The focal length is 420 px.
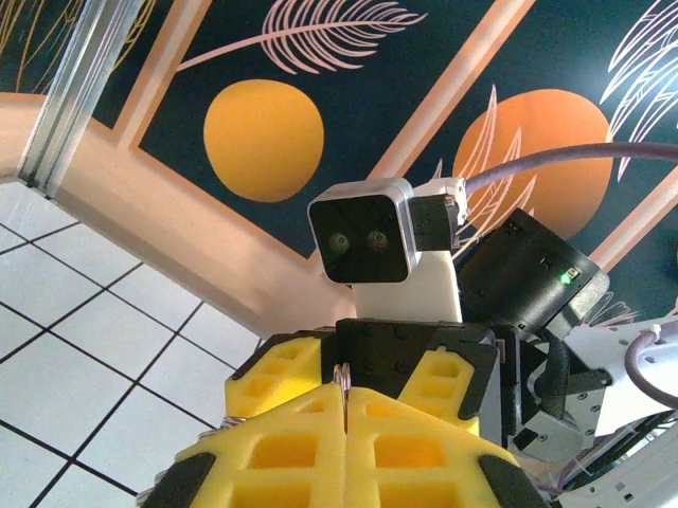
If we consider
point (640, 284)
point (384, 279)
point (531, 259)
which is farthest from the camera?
point (640, 284)

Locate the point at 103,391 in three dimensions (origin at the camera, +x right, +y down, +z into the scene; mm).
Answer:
(-222, 128, 394)

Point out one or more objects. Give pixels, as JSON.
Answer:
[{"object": "thin metal ring", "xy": [341, 375]}]

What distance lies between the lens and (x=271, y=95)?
0.592 meters

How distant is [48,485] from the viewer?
30.6 centimetres

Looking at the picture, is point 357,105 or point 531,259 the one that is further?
point 357,105

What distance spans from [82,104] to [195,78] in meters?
0.168

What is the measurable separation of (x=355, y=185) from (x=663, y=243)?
664 millimetres

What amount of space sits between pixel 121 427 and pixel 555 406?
1.165 feet

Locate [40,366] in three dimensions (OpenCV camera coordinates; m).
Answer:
(-0.268, 0.100, 0.375)

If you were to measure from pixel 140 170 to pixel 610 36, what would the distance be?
2.244 feet

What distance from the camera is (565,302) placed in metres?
0.230

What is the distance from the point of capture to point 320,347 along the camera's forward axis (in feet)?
0.586

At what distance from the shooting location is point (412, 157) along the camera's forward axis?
0.611 meters

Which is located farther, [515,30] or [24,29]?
[515,30]

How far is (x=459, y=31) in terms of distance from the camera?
1.808ft

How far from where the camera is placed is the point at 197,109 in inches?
23.77

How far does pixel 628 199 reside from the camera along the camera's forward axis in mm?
614
